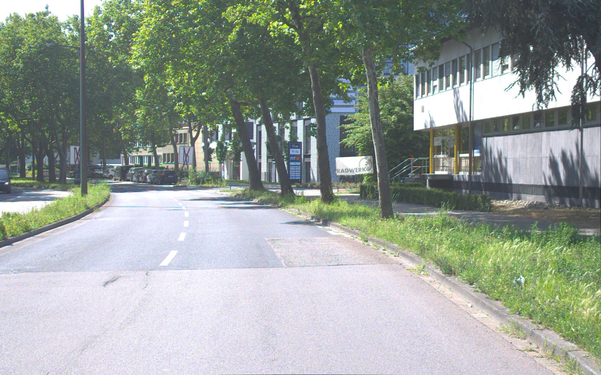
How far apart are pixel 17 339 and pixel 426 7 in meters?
14.8

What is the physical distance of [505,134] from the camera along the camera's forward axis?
51.2 metres

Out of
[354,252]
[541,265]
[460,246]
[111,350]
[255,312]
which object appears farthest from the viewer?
[354,252]

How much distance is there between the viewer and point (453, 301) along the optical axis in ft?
38.3

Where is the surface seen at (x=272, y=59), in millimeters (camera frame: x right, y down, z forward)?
(-1114, -5382, 46591)

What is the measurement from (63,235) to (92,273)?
9422 mm

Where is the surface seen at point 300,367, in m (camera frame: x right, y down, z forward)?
(0.01, 1.37, 8.01)

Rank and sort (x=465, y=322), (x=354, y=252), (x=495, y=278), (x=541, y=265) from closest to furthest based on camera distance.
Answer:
(x=465, y=322) → (x=495, y=278) → (x=541, y=265) → (x=354, y=252)

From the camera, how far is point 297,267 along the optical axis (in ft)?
51.2

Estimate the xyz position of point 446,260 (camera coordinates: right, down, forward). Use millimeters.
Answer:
(1858, 959, 13495)

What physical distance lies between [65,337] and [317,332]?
2.24 metres

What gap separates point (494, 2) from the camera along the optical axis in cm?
2628

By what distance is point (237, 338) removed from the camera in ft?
30.5

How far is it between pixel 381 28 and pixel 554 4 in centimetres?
554

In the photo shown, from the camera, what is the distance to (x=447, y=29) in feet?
78.4

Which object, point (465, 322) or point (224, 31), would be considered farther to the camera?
point (224, 31)

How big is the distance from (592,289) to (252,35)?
40.1 meters

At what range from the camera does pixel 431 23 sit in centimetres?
2497

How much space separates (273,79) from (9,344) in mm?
37741

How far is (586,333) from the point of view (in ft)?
27.3

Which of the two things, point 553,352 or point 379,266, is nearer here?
point 553,352

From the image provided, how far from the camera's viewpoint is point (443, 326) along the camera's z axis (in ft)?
32.2

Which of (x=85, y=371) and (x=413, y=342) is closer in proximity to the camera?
(x=85, y=371)
